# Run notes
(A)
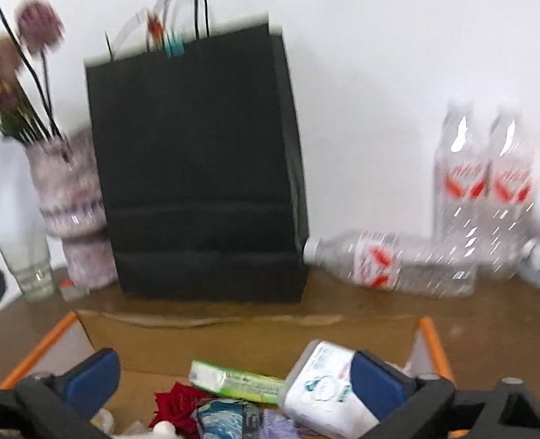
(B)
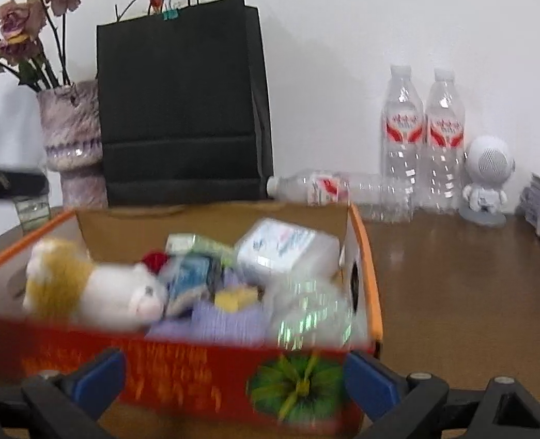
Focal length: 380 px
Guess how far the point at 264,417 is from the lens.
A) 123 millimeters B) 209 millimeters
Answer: B) 209 millimeters
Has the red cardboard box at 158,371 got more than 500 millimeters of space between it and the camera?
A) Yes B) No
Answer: B) No
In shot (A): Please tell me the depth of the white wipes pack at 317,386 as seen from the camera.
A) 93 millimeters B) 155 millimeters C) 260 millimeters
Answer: C) 260 millimeters
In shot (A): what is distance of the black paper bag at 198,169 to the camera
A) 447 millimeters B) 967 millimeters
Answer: A) 447 millimeters
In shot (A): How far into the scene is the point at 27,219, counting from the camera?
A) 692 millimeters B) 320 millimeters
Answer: A) 692 millimeters
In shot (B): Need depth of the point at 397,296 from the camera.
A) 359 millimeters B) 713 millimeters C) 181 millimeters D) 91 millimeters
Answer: A) 359 millimeters
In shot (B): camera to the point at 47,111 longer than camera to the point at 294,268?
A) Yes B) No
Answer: A) Yes
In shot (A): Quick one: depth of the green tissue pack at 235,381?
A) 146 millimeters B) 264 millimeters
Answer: B) 264 millimeters
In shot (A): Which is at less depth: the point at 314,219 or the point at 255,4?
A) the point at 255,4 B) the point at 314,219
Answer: A) the point at 255,4
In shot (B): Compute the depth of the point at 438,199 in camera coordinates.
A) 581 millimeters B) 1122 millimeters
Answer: A) 581 millimeters
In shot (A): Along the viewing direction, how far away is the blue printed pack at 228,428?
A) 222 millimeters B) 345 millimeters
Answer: A) 222 millimeters
